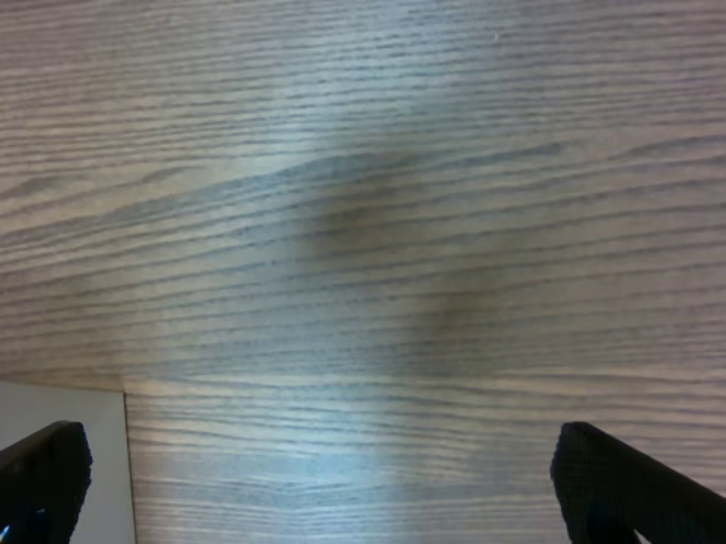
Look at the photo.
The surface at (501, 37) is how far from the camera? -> 229 mm
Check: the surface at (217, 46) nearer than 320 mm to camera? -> yes
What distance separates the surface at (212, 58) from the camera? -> 231 mm
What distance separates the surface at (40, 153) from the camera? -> 243 mm
